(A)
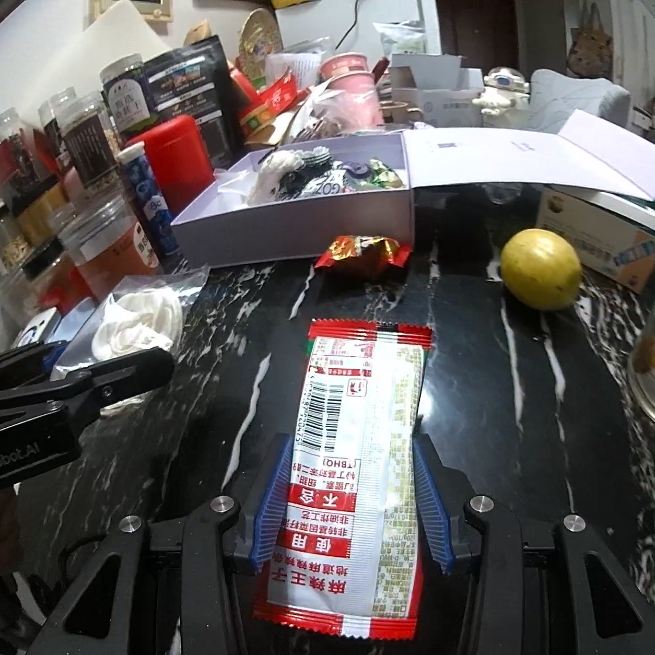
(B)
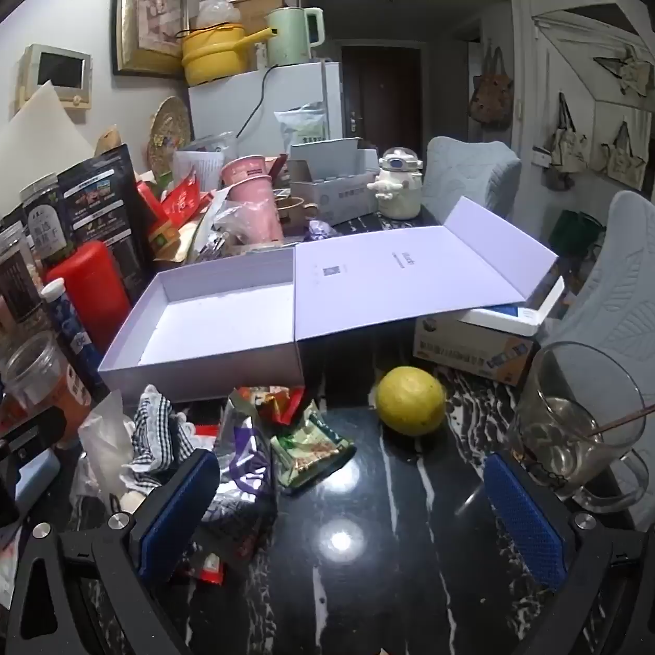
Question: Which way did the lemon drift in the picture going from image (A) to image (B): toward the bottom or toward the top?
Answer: toward the bottom

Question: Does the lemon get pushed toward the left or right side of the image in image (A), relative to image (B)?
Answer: right

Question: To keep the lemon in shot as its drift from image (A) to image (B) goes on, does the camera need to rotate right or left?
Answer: left

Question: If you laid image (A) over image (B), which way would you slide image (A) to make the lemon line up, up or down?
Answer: down

